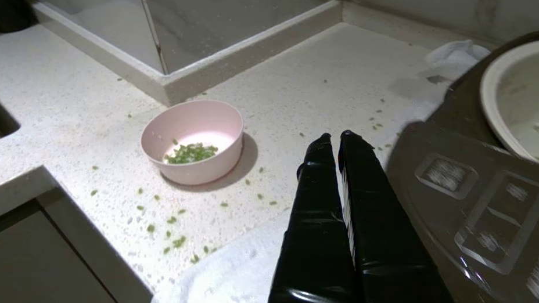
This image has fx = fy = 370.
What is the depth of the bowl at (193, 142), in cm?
44.0
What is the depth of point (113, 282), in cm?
64.9
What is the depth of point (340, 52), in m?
0.66
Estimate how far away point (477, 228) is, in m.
0.15
